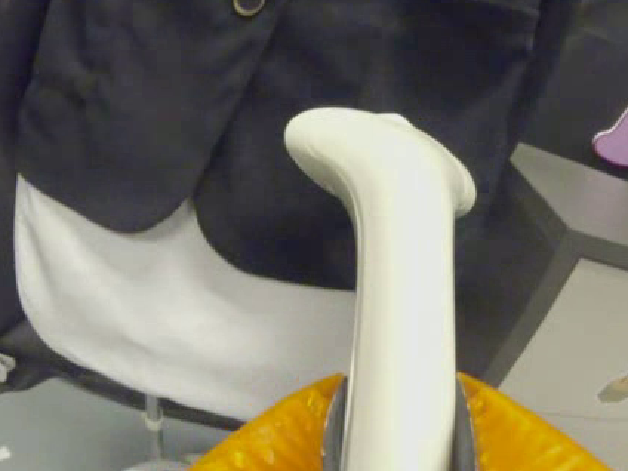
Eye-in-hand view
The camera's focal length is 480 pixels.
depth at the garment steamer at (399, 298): 13.5 centimeters
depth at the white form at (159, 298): 38.2 centimeters
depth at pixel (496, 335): 29.7 centimeters
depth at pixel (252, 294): 37.0 centimeters
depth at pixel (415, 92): 29.6 centimeters
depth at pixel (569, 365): 28.9 centimeters
